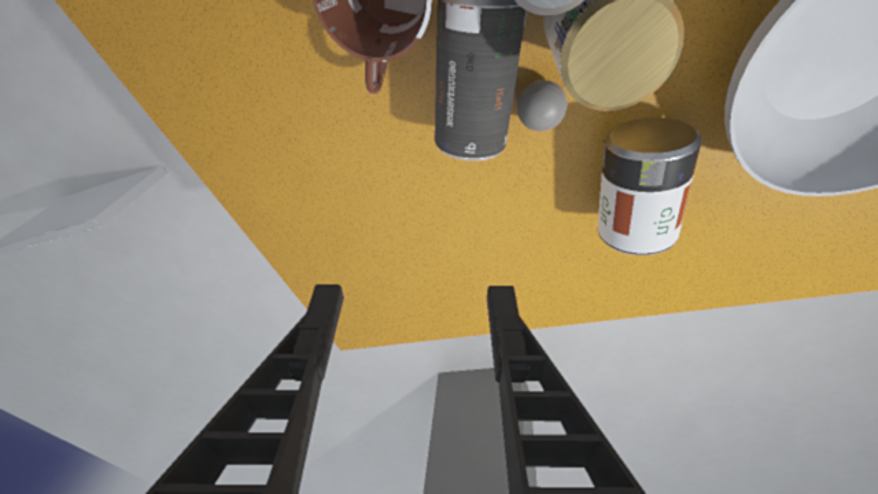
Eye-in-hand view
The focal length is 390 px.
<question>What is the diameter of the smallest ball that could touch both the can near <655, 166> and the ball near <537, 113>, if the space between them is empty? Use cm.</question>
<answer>4.3 centimetres</answer>
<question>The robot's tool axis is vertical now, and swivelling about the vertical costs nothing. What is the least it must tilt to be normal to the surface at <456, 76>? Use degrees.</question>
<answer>27 deg</answer>
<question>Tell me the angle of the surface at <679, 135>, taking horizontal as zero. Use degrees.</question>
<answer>90 deg</answer>
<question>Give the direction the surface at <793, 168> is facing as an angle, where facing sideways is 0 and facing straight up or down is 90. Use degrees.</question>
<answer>35 deg</answer>
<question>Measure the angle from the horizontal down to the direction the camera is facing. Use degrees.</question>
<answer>48 deg</answer>
